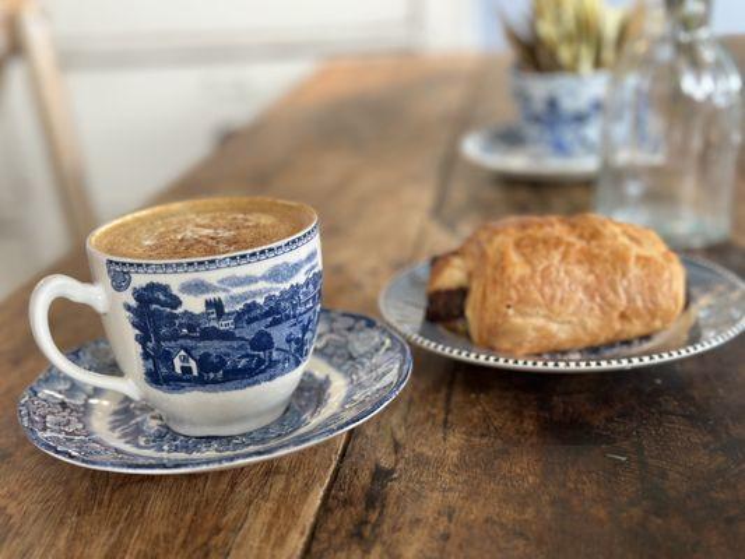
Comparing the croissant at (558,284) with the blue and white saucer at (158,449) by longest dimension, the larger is the blue and white saucer.
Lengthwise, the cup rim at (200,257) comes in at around nine centimetres.
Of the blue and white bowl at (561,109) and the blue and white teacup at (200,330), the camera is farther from the blue and white bowl.
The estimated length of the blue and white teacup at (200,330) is eleven centimetres.
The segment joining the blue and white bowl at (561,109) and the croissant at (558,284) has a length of thirty-seven centimetres.
